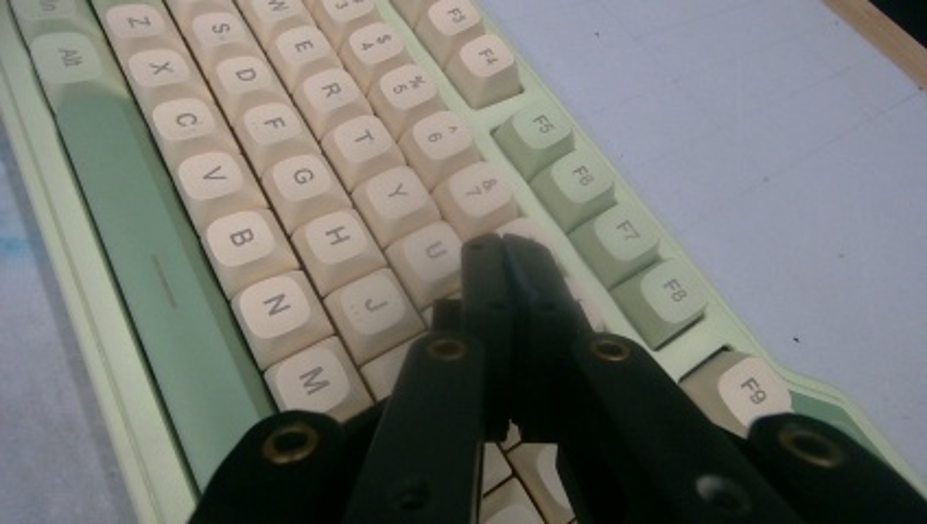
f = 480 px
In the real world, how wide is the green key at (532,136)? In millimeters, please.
19 millimeters

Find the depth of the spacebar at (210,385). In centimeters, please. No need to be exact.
10 centimeters

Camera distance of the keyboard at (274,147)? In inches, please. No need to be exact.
5 inches

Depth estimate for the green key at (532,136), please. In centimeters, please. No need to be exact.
13 centimeters

